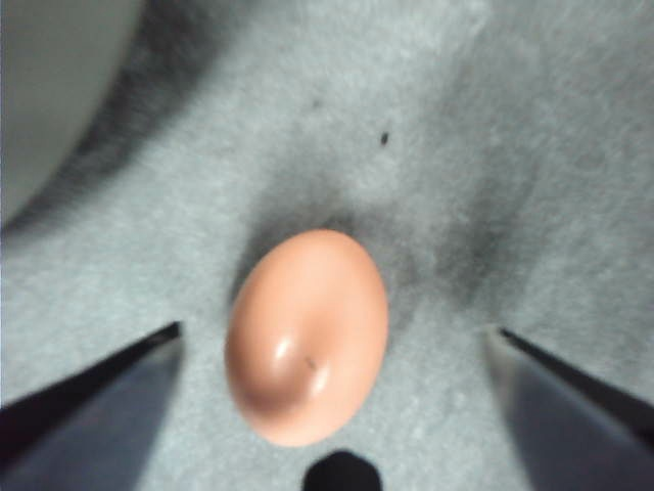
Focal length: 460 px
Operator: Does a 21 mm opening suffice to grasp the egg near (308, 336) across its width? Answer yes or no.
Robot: No.
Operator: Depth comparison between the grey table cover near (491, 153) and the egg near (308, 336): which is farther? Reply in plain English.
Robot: The more distant is the grey table cover.
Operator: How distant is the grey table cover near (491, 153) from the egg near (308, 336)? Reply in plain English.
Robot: That's roughly 81 mm.
